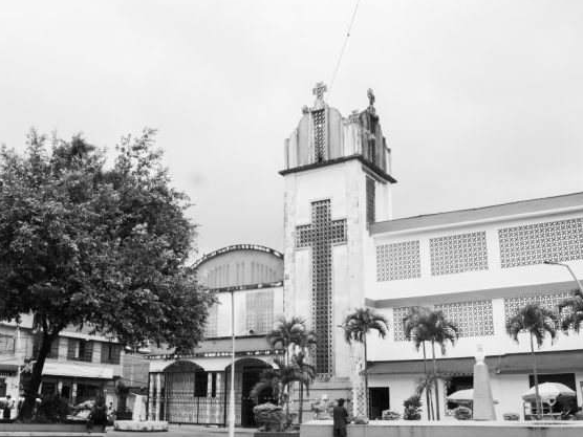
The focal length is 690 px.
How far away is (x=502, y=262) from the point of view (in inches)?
1232

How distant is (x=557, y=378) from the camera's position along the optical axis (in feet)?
95.0

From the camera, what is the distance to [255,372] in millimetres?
37788

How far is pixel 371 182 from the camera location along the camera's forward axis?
1440 inches

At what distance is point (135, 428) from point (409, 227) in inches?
664

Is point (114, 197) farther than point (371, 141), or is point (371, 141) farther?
point (371, 141)

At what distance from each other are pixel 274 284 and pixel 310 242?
332 cm

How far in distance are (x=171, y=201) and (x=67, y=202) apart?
4.29 metres

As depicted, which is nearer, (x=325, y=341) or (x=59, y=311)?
(x=59, y=311)

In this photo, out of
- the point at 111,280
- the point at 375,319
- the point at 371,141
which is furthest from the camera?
the point at 371,141

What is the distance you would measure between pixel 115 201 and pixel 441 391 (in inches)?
694

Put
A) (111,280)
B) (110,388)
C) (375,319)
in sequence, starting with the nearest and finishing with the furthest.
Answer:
(111,280) < (375,319) < (110,388)

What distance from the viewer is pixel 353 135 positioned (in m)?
35.8

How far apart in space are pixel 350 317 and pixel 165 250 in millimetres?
10936

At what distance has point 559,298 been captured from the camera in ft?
97.3

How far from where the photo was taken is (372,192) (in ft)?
120

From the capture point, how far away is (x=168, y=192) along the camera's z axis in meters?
23.4

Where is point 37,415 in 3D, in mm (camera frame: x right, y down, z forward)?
(-7874, 6105, 21424)

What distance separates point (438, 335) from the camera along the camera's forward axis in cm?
2840

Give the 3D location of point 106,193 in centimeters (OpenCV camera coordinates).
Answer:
(-558, -76, 2089)

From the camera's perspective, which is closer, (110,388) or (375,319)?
(375,319)

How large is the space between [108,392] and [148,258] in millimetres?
34872

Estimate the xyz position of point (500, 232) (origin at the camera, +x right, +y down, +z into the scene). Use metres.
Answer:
(9.52, 0.62, 31.59)
